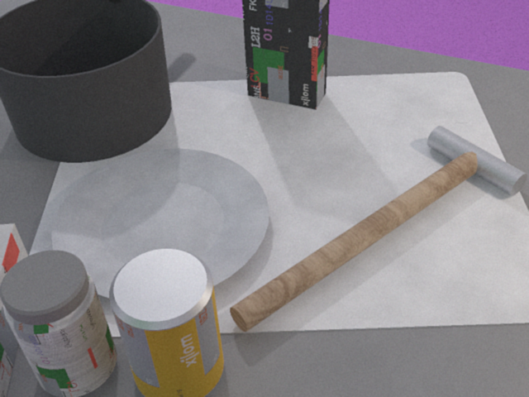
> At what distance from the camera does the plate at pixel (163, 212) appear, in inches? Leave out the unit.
26
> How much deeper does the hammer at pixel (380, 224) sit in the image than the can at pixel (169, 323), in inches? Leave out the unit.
7
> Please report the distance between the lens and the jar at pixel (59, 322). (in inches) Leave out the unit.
18
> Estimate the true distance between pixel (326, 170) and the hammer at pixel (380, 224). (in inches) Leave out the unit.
5
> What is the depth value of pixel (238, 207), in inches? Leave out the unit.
26
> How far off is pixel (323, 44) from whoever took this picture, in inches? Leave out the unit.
29
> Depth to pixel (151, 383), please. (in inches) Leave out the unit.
19
